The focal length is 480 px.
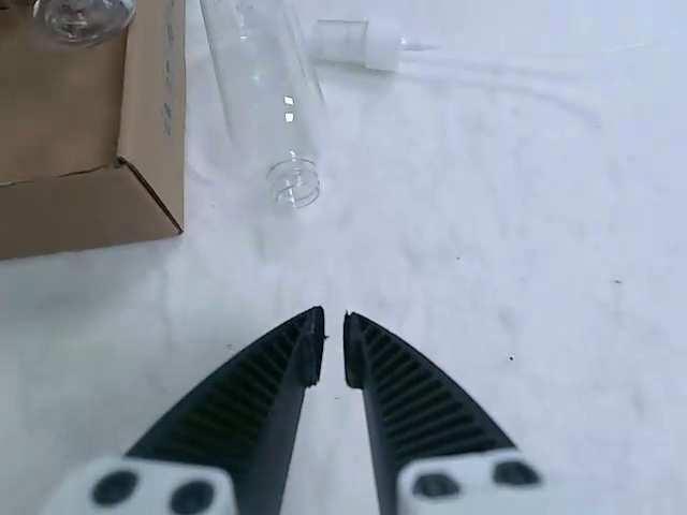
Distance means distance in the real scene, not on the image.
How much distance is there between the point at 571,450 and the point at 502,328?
0.06 metres

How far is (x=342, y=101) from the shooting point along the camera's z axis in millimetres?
274

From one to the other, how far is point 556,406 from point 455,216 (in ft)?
0.33

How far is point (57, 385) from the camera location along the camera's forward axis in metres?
0.20

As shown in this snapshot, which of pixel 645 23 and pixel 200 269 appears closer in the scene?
pixel 200 269

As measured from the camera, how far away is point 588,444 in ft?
0.65

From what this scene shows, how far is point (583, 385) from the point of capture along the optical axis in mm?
208

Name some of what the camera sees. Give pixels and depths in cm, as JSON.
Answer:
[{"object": "bare bottle", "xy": [263, 102], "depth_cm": 26.9}]

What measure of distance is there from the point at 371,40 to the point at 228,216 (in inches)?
5.24

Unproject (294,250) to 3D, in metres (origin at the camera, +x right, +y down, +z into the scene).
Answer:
(-0.028, -0.004, 0.234)

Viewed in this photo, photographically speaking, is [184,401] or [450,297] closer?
[184,401]

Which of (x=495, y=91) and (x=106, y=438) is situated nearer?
(x=106, y=438)

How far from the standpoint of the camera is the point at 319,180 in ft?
0.83

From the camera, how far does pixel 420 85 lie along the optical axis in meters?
0.28

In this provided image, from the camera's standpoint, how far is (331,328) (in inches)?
8.58

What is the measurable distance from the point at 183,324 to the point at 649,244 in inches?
8.92

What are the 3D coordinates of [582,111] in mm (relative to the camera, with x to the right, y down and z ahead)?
(131, -84, 278)

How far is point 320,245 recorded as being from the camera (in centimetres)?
23.7
